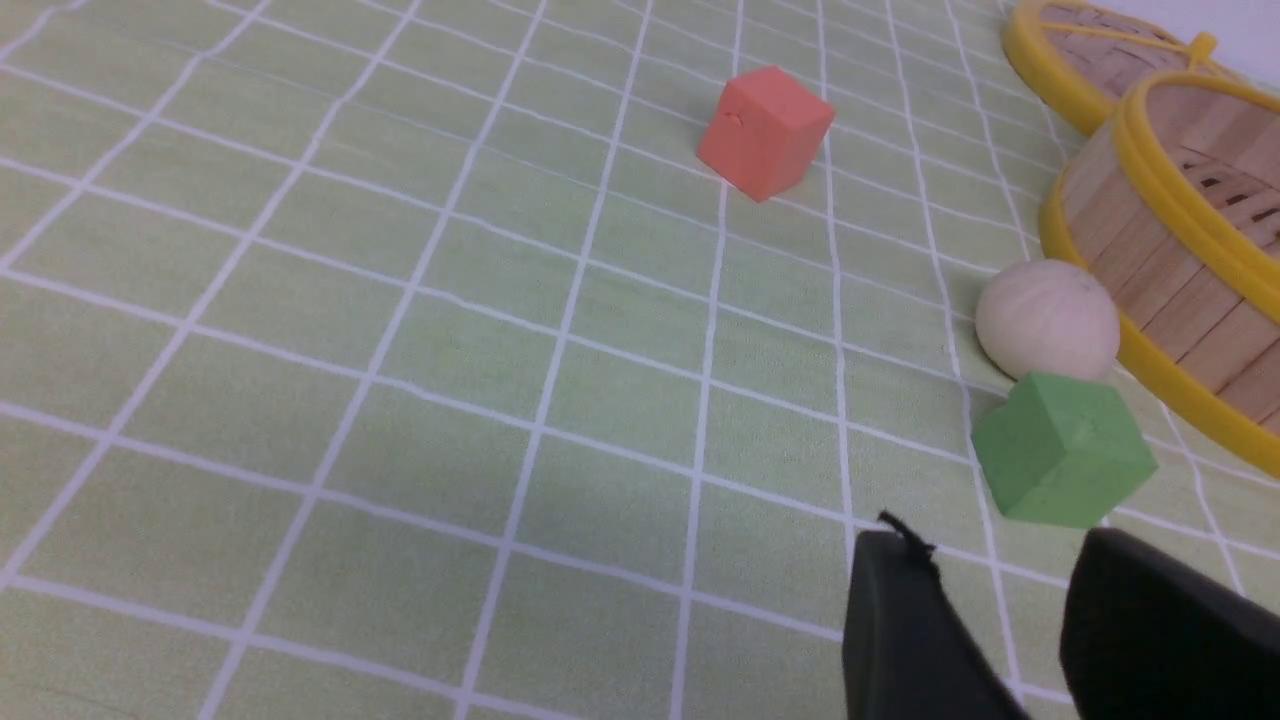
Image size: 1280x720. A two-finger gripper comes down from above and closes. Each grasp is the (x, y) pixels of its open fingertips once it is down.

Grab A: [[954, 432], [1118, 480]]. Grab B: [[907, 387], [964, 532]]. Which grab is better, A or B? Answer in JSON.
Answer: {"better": "A", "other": "misses"}

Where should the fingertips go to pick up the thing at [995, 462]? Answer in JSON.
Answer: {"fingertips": [[975, 395], [1043, 537]]}

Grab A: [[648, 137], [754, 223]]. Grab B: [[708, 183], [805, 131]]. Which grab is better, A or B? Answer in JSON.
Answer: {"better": "B", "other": "misses"}

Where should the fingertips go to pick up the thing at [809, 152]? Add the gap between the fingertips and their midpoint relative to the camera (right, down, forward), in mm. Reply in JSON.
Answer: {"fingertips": [[707, 114], [809, 192]], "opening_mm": 56, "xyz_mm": [47, -91, 374]}

